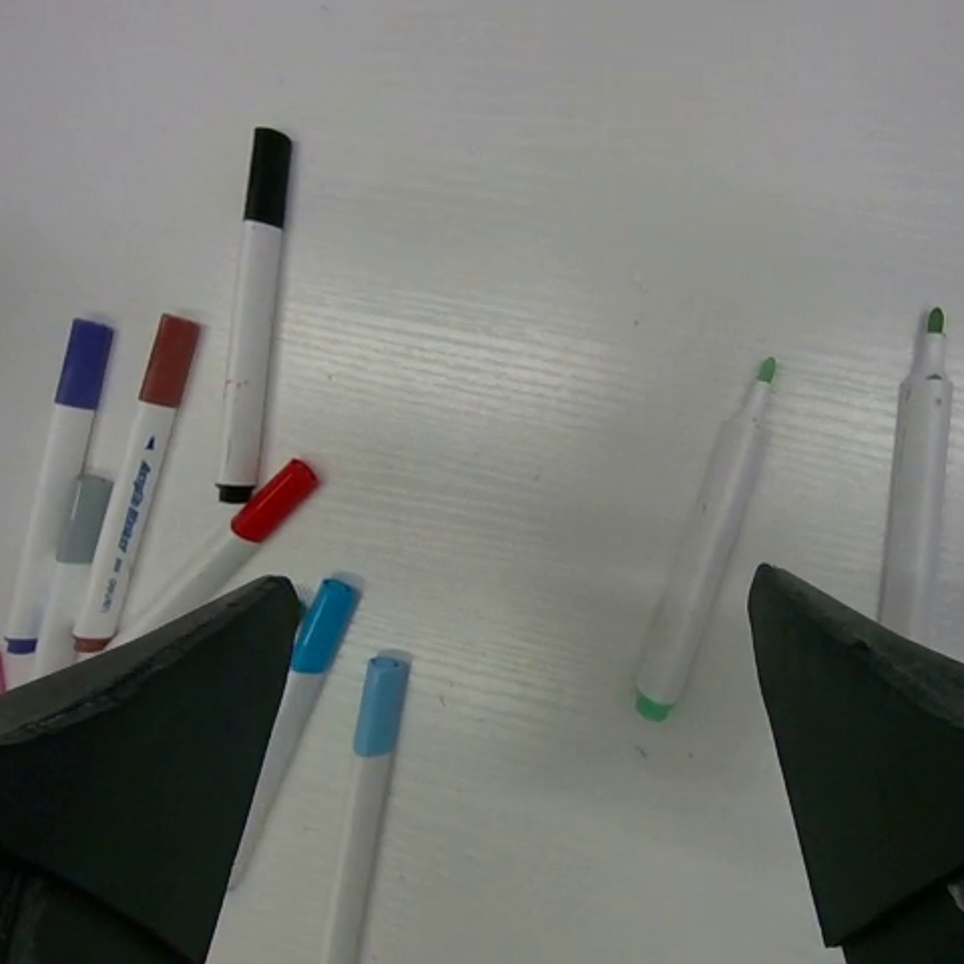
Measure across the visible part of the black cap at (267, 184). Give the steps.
Actual size: about 3.0 cm
Edge pixels: (263, 224), (274, 130)
Apparent size = sqrt((274 - 263)^2 + (224 - 130)^2) = 95 px
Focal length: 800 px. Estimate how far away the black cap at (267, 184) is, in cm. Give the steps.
Depth = focal length * actual size / apparent size = 800 * 3.0 / 95 = 25.3 cm
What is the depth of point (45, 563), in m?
0.277
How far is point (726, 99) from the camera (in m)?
0.234
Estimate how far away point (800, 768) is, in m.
0.123
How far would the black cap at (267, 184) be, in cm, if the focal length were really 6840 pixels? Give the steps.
Depth = focal length * actual size / apparent size = 6840 * 3.0 / 95 = 216.0 cm
